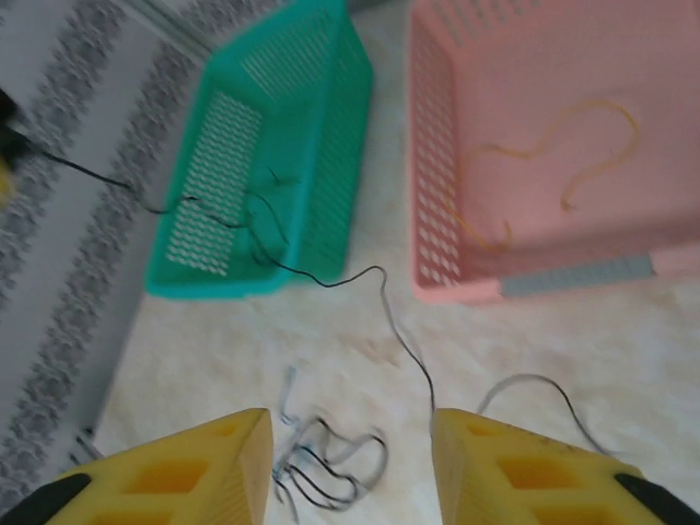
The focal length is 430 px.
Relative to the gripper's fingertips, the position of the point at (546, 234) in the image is higher.
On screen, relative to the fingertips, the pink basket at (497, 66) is higher.
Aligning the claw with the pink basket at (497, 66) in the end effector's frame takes 5.6 inches right and 2.7 inches up.
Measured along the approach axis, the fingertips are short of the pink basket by 15.2 inches.
